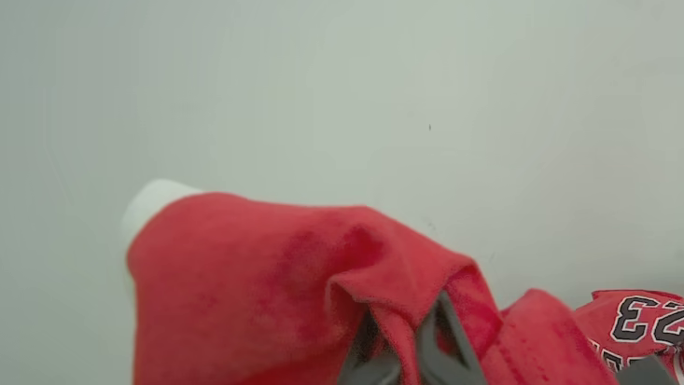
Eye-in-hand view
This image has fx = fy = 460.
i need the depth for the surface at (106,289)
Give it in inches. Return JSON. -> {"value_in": 23.6}
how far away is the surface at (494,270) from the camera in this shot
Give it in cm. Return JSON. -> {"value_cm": 86.2}
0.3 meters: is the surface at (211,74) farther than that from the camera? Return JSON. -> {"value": true}
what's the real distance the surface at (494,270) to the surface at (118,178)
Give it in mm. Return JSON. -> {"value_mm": 656}
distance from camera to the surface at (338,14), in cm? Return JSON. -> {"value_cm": 64.1}
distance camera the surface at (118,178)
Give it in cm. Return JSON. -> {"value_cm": 58.2}
